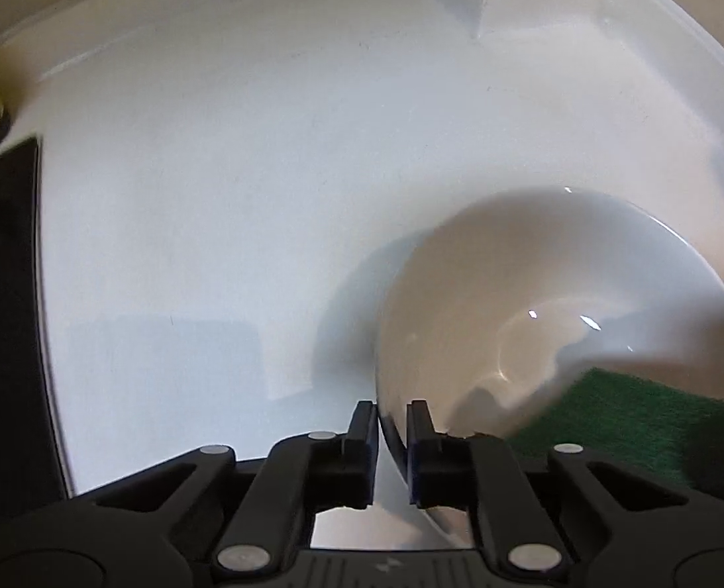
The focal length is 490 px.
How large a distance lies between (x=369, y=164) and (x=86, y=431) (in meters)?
0.221

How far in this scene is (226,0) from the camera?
376 mm

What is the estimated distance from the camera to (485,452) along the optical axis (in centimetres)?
9.0

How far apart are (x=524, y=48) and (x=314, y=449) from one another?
35.9cm

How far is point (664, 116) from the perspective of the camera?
31.5 cm

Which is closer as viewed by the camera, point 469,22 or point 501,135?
point 501,135

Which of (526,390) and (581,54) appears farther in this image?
(581,54)

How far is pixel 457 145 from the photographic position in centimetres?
29.8

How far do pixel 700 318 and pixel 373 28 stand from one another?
12.31 inches

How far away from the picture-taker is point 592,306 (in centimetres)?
21.0

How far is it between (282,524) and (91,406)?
0.212 metres

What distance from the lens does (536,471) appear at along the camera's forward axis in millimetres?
86

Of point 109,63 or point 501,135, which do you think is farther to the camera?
point 109,63

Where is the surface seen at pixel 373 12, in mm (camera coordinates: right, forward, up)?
(7, 362, 231)

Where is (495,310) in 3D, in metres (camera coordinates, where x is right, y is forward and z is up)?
(0.058, 0.211, -0.007)

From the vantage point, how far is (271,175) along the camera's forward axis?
0.290 meters

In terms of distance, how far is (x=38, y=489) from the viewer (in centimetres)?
20.6

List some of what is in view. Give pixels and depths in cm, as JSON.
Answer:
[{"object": "white counter", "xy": [233, 210], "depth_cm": 28.0}, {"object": "bowl", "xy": [563, 289], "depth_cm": 21.1}]
